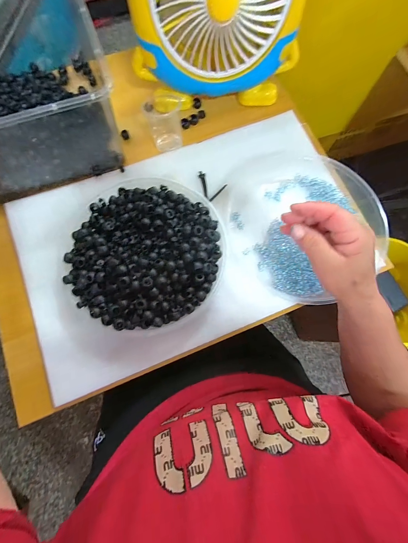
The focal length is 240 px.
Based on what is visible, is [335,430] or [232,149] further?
[232,149]

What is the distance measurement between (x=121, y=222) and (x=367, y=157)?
1007mm

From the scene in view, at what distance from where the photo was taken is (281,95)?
48.1 centimetres

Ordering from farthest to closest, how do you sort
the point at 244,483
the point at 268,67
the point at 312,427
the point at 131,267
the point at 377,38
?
the point at 377,38, the point at 268,67, the point at 131,267, the point at 312,427, the point at 244,483

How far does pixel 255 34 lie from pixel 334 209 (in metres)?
0.33

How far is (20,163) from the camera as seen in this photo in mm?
386

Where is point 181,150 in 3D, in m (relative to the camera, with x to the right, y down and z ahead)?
(-0.040, -0.218, 0.431)

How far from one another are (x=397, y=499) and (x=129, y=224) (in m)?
0.38

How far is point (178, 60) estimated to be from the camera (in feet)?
1.24

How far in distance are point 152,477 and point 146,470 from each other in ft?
0.04

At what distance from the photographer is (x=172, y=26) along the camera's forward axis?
34.7 cm

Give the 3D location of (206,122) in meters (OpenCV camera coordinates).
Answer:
(0.006, -0.325, 0.523)

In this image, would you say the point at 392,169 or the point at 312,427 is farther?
the point at 392,169

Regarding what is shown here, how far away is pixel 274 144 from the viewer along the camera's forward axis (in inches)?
16.79

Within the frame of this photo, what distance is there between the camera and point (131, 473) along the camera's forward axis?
0.20m

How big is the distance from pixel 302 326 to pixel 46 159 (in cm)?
86.6

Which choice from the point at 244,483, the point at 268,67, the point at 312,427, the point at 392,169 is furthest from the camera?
the point at 392,169

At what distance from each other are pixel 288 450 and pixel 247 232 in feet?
0.90

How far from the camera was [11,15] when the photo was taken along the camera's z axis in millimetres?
885

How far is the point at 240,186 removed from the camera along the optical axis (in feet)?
1.32

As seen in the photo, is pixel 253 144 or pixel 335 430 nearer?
pixel 335 430

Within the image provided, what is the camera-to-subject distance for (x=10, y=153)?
0.38 metres

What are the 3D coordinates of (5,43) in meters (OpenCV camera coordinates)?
(-0.721, -0.830, 0.872)
